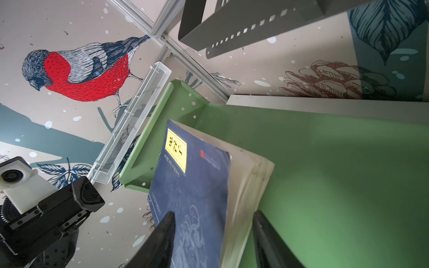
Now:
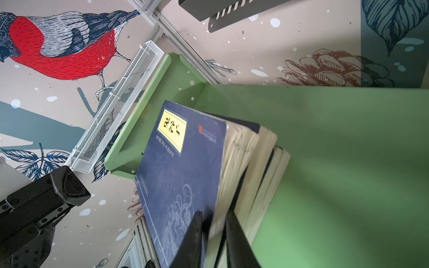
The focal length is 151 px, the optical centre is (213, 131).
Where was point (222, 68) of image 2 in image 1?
[227, 79]
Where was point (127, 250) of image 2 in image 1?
hidden
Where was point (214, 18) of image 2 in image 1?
[211, 46]
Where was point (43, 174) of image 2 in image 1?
[68, 184]
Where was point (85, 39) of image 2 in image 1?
[103, 65]
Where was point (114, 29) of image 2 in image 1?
[128, 53]
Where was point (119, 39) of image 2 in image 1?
[132, 62]
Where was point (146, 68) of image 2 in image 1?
[157, 85]
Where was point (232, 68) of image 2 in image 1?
[236, 79]
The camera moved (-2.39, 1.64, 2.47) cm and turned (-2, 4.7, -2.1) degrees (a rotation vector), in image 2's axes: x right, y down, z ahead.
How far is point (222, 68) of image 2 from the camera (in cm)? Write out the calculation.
Match in image 1: (227, 79)
Lens distortion: small
With the camera's turn undone = (227, 79) rotated by (2, -4.7, 2.1) degrees = (217, 74)
Shift in y = 74 - 68 = 6 px, too small to triangulate
Depth ≈ 66.0 cm
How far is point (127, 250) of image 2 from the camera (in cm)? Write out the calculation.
Match in image 1: hidden, so can't triangulate
Depth ≈ 70.2 cm
